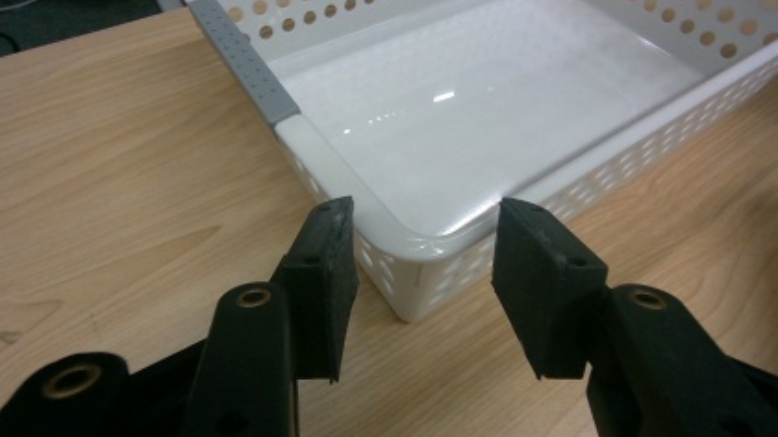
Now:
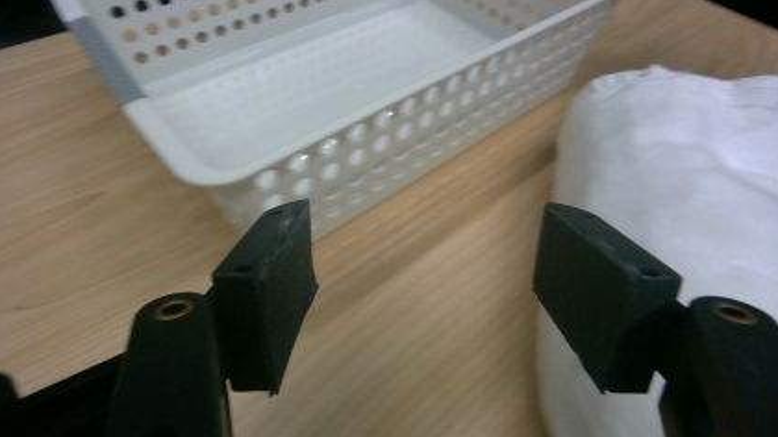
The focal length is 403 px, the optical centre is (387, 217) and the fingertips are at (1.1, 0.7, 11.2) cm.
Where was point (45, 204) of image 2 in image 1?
[153, 239]
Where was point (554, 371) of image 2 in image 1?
out of view
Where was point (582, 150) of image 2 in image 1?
out of view
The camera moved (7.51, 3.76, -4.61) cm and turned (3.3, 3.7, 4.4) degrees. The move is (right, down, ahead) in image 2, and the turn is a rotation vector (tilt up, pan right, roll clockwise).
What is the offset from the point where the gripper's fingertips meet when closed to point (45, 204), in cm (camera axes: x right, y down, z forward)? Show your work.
Match in image 1: (153, 239)
Lens distortion: small
Corrected for the turn = (153, 239) rotated by (-3.3, -3.7, -4.4) degrees = (119, 284)
Disparity in y = 284 - 204 = 80 px
Pixels from centre = 284 - 217 = 67 px
Depth = (focal length * move down - pixels from centre * move ahead) / disparity = (403 * 3.76 - 67 * (-4.61)) / 80 = (1515.28 - (-308.87)) / 80 = 1824.15 / 80 = 22.8 cm
Right of the camera ≈ -19.6 cm
Down from the camera ≈ -0.8 cm
From the fingertips = (right, down, depth) - fingertips = (-19.6, -0.8, 22.8) - (1.1, 0.7, 11.2) = (-20.7, -1.5, 11.6) cm
Would closing now pinch that exact spot? no
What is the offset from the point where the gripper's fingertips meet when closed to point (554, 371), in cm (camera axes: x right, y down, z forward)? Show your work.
Match in image 1: out of view, so can't triangulate
Estimated depth ≈ 15.7 cm
Right of the camera = (x - centre x) * depth / focal length = (554 - 387) * 15.7 / 403 = 6.5 cm
Down from the camera = (y - centre y) * depth / focal length = (371 - 217) * 15.7 / 403 = 6.0 cm
From the fingertips = (right, down, depth) - fingertips = (6.5, 6.0, 15.7) - (1.1, 0.7, 11.2) = (5.4, 5.3, 4.5) cm
Would closing now pinch that exact spot? no
